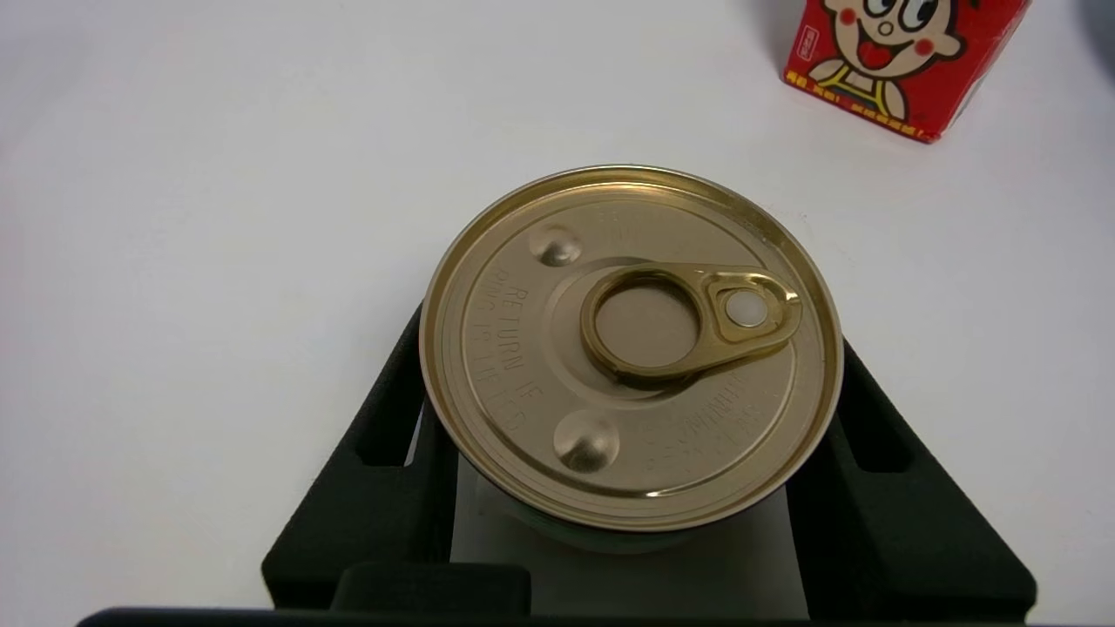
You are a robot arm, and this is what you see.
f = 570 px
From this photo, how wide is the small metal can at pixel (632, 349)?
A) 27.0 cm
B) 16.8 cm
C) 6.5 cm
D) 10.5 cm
C
